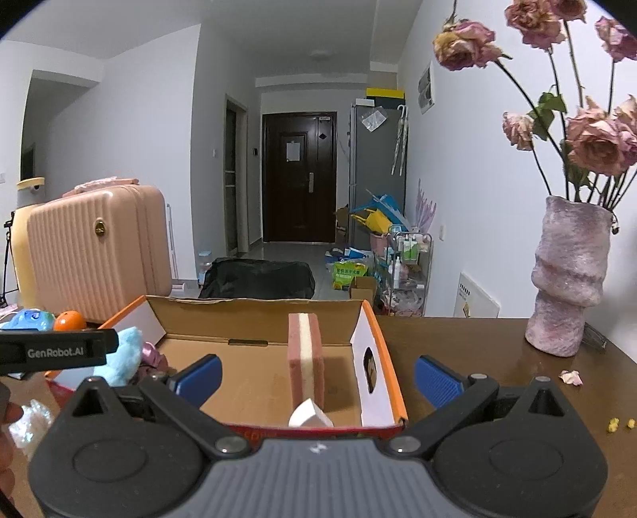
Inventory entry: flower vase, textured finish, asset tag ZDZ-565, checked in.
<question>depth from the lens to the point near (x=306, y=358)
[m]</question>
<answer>0.25 meters</answer>
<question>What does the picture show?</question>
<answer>A black gripper reaches toward an open cardboard box on a brown table, with a vase of pink flowers and a pink suitcase nearby.</answer>
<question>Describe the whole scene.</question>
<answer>An open box with a pink and white striped block inside sits on a brown table, with a black gripper in front of it. A textured vase of pink flowers stands on the right and a pink suitcase is on the left. Behind them, a white-walled room leads to a dark door, with a cluttered shelf near a tall grey cabinet or fridge.</answer>
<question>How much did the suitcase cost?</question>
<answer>I can't tell its price from the photo.</answer>
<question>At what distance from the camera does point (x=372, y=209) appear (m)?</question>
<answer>2.64 meters</answer>
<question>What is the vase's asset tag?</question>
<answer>ZDZ-565</answer>
